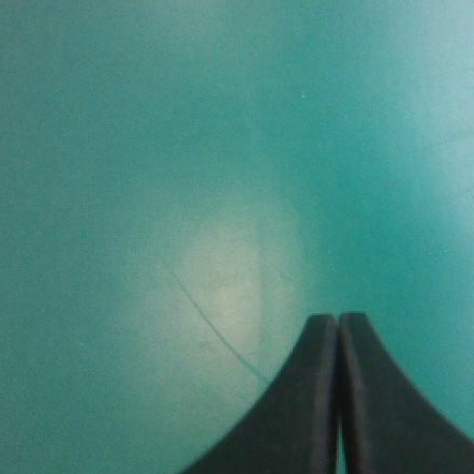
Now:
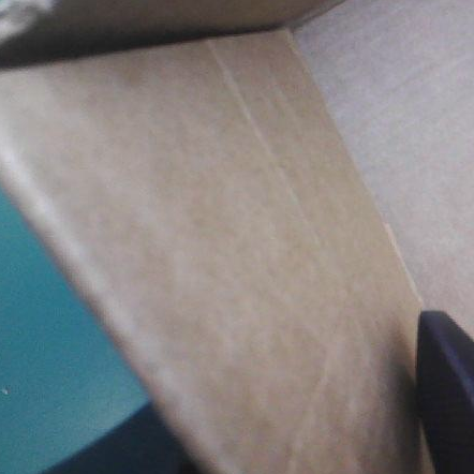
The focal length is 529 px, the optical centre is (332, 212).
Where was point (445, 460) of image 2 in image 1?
on the gripper
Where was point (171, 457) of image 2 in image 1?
on the gripper
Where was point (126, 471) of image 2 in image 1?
on the gripper
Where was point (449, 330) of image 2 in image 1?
on the gripper
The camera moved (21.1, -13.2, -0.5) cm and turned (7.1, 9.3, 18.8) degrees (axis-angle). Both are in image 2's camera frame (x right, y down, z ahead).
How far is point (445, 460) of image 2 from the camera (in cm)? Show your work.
In image 1: it moves with the camera, so can't triangulate
Estimated depth ≈ 9.7 cm
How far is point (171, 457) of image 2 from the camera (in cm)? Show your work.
In image 1: it moves with the camera, so can't triangulate
Estimated depth ≈ 6.7 cm
